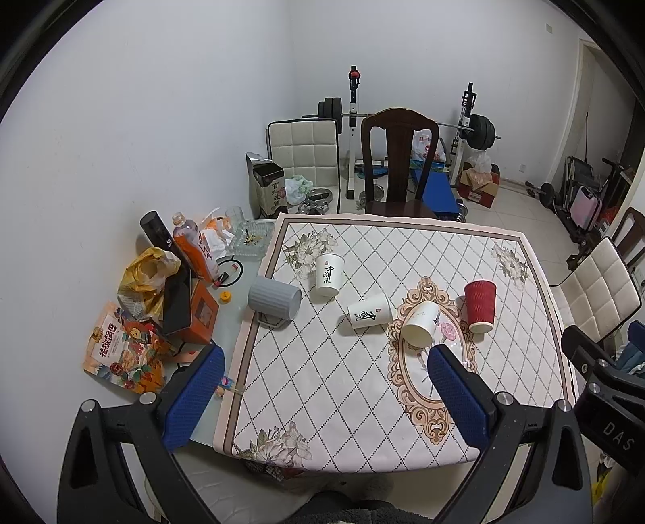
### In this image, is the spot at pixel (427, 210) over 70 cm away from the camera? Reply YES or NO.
YES

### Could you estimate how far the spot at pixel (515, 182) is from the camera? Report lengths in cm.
212.5 cm

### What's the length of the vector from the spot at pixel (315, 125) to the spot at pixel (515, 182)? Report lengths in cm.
249.4 cm

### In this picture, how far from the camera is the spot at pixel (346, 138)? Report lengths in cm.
206.2 cm

